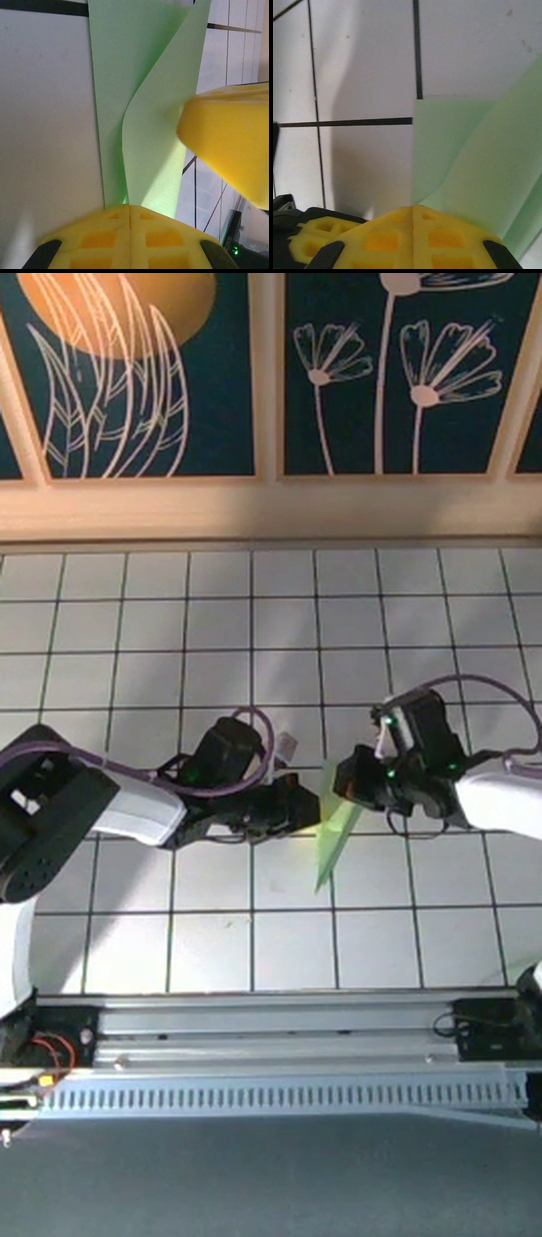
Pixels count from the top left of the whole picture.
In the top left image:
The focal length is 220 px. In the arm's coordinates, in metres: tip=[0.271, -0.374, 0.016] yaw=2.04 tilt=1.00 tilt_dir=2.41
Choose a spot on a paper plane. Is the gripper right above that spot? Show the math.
Paper plane: at (133, 84)
Spot straight below the gripper: (113, 211)
Offset right in the picture ≈ 0.014 m
Offset up in the picture ≈ 0.056 m
Picture right, in the arm's axes = (cos(yaw), sin(yaw)) = (cos(2.04), sin(2.04)) = (-0.452, 0.892)
Picture up, in the arm's axes = (-sin(yaw), cos(yaw)) = (-0.892, -0.452)
Move = offset right × picture right + offset up × picture up = 0.014 × (-0.452, 0.892) + 0.056 × (-0.892, -0.452) = (-0.056, -0.013) m
Target = tip + move = (0.271, -0.374) + (-0.056, -0.013) = (0.215, -0.387) m
Distance to move = √((-0.056)² + (-0.013)²) = 0.057 m
Lined up (within 0.02 m)? 0.057 ≥ 0.02, so no
